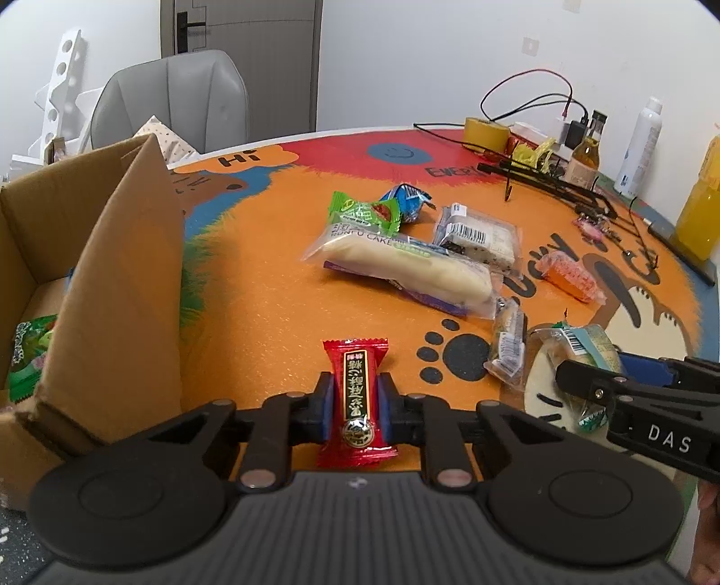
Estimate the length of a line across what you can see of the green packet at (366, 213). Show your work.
Actual size ~ 5.9 cm
Opposite edges: (329, 208), (400, 218)
Size in the image = sqrt((400 - 329)**2 + (218 - 208)**2) = 72 px
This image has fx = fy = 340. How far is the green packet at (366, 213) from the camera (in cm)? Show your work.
Depth = focal length * actual size / size in the image = 340 * 5.9 / 72 = 27.9 cm
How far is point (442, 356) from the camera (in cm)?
19.4
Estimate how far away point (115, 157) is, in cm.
17.1
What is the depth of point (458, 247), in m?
0.252
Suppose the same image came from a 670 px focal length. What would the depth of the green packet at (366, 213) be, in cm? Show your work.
Depth = focal length * actual size / size in the image = 670 * 5.9 / 72 = 54.9 cm
